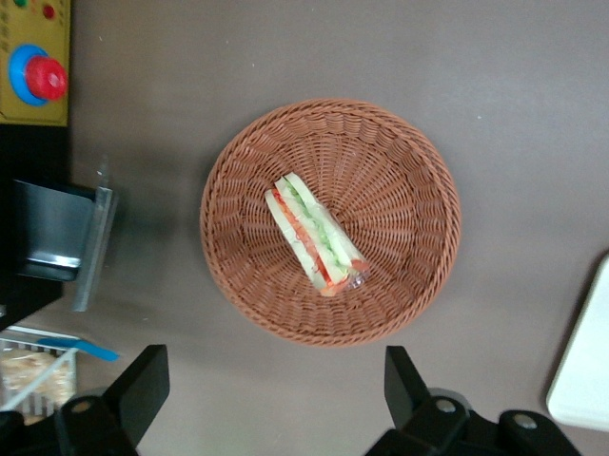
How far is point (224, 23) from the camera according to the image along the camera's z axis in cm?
41.5

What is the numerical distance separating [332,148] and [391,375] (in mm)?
330

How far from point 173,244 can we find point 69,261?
0.121 m

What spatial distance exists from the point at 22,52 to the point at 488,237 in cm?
54.4

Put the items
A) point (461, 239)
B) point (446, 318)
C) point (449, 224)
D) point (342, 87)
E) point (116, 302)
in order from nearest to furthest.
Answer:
point (449, 224) → point (342, 87) → point (461, 239) → point (446, 318) → point (116, 302)

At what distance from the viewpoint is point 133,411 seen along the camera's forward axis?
0.119 meters

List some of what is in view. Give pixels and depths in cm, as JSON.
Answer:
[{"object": "basket", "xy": [410, 180], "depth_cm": 43.2}, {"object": "tray", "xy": [584, 376], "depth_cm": 50.1}, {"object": "sandwich", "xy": [314, 233], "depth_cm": 38.1}]

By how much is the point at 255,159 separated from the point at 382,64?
0.587 feet

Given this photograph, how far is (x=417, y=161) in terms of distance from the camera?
15.57 inches

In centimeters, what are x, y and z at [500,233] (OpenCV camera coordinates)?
(24.1, 0.0, 45.8)

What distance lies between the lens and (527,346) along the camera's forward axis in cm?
50.0

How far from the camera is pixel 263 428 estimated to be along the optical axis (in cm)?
57.8

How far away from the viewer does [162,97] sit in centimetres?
44.3

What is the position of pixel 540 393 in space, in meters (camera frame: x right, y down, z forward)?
(0.330, 0.228, 0.519)

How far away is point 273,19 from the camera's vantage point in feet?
1.343

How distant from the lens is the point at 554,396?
509 mm

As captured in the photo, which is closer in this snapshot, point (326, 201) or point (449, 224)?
point (449, 224)

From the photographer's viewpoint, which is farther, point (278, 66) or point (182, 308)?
point (182, 308)
